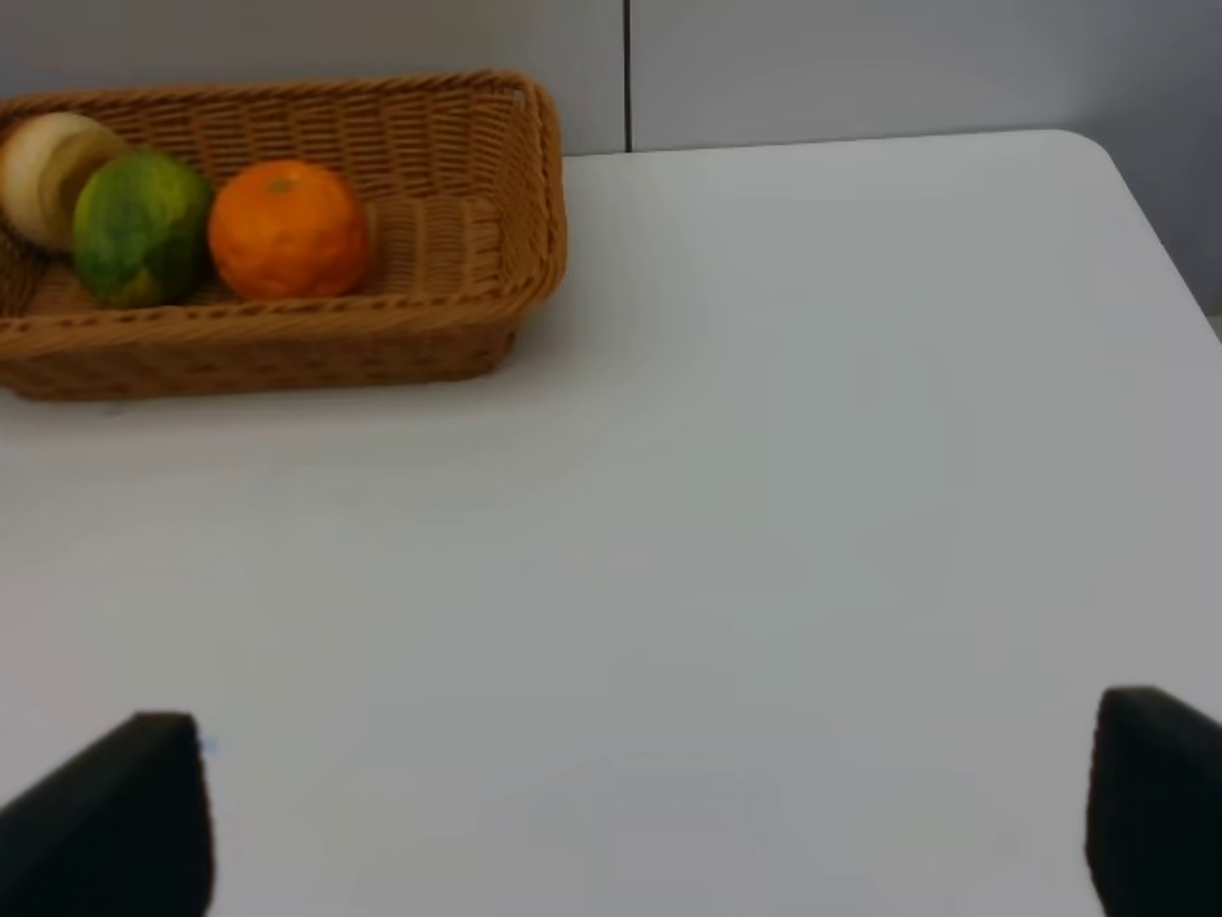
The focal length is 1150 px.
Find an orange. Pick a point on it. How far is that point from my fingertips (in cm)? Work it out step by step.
Where the fingertips would meet: at (652, 762), depth ≈ 12.0 cm
Orange: at (287, 224), depth ≈ 52.7 cm
Forward = object depth − fingertip depth = 52.7 − 12.0 = 40.7 cm
Right of the fingertips ≈ -15.1 cm
Down from the fingertips ≈ -14.1 cm
Straight-line distance = √(forward² + right² + down²) = √(40.7² + (-15.1)² + (-14.1)²) = 45.6 cm
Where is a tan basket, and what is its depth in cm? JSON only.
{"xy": [451, 157], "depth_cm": 61.9}
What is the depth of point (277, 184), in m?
0.541
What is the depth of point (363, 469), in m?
0.510
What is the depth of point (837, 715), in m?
0.420
